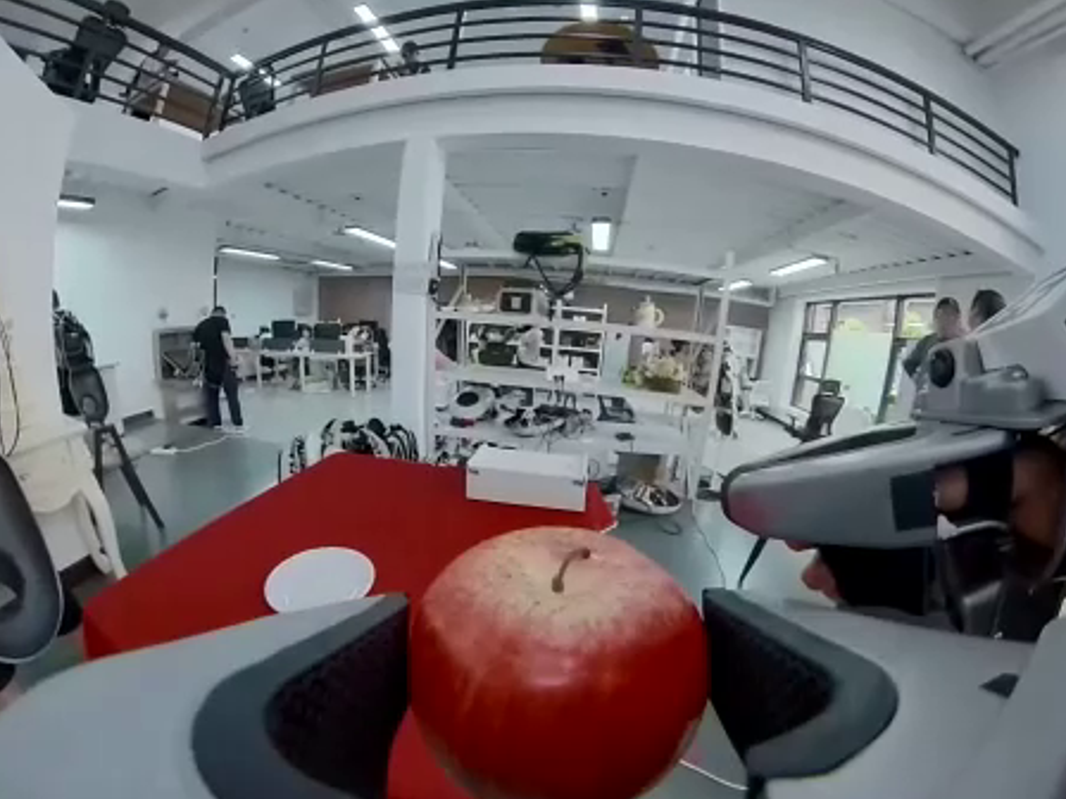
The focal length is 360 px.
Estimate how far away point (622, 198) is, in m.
3.518
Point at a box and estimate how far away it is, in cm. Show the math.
Position in the image: (529, 476)
Opposite edges: (464, 473), (587, 483)
Span in the image = √((587 − 464)² + (483 − 473)²) = 123 px
Real span ≈ 25.1 cm
Depth = focal length × real span ÷ span in the image = 360 × 25.1 ÷ 123 = 73.5 cm
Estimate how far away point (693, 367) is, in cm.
277.6
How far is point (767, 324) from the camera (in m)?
5.540
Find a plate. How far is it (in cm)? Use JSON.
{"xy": [317, 581], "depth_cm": 42.9}
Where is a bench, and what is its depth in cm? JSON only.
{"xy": [429, 510], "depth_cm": 67.3}
